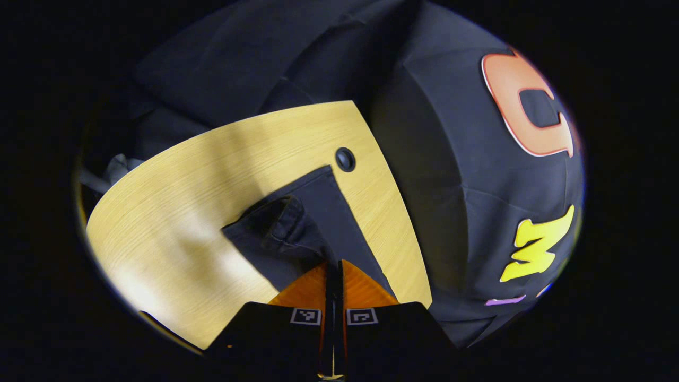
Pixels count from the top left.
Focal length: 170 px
From the viewpoint of this photo, pixel 314,319 is 54 mm away.
Looking at pixel 427,196 and pixel 320,168, what sits nearer the lens is pixel 320,168.
As for pixel 271,280 and pixel 222,248, the farther away is pixel 271,280.
Pixel 459,187 appears at a camera distance of 374 mm.
Along the camera's viewing axis, pixel 251,185 is 191 mm out.
The straight-line distance between pixel 271,280 and pixel 314,319 is 164 mm.
The actual distance between pixel 320,168 and pixel 222,248 is close to 195 mm.
The distance separating pixel 427,196 and pixel 251,185 is roughly 445 mm.
